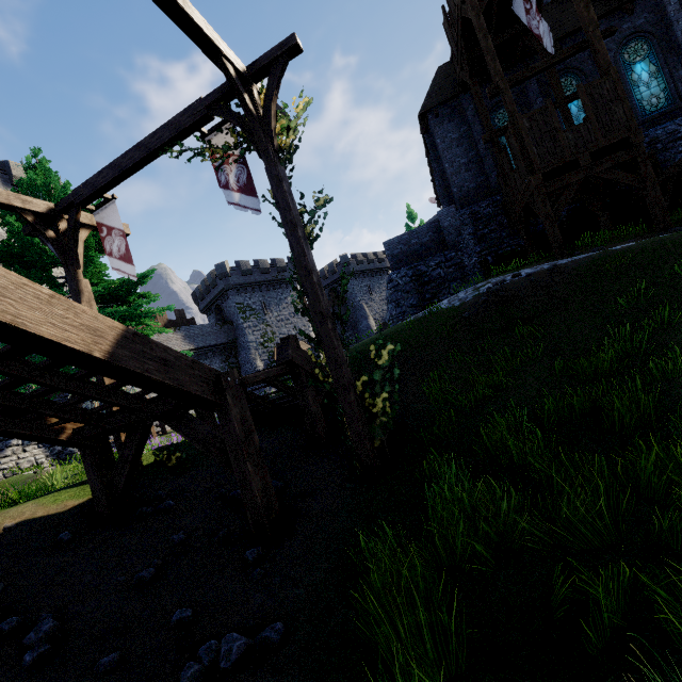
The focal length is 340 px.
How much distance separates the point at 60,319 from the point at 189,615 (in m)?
3.39

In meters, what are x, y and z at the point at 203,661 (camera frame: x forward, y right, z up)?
(3.05, -1.24, -2.87)

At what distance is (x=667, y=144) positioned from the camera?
15664 mm

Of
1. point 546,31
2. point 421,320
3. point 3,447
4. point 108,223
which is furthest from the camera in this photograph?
point 3,447

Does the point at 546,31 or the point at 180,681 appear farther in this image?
the point at 546,31

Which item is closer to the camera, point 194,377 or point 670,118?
point 194,377

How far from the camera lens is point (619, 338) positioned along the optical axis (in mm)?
6828

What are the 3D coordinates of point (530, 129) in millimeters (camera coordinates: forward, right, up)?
(11906, 6604, 7386)

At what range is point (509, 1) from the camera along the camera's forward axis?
563 inches

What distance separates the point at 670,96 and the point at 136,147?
75.4ft

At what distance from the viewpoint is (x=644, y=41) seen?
16250 millimetres

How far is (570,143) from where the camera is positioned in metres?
11.5

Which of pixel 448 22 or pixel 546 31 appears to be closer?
pixel 546 31

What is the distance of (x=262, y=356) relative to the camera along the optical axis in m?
41.4

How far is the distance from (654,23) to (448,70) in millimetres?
9403

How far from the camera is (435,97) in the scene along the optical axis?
1934cm

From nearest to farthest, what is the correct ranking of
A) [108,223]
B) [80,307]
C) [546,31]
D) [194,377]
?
1. [80,307]
2. [194,377]
3. [108,223]
4. [546,31]

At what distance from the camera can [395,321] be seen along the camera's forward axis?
18688 millimetres

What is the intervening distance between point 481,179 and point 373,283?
123 ft

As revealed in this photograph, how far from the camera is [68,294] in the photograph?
10.9 meters

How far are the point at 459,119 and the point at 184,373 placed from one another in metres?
21.3

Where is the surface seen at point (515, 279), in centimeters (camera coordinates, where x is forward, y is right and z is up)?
(1037, 530, 186)

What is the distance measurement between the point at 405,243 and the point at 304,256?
49.0 feet
